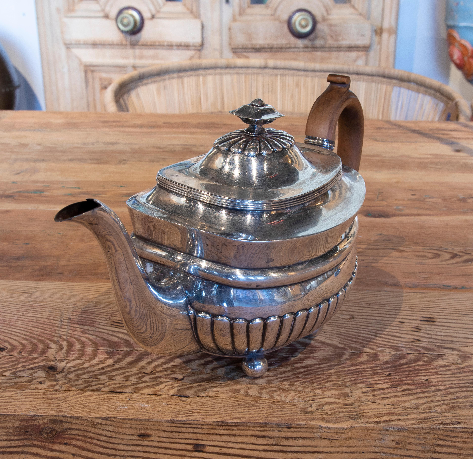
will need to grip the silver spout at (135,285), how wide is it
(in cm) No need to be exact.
~4cm.
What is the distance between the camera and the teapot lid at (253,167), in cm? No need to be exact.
~42cm.
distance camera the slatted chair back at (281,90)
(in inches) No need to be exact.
~53in.
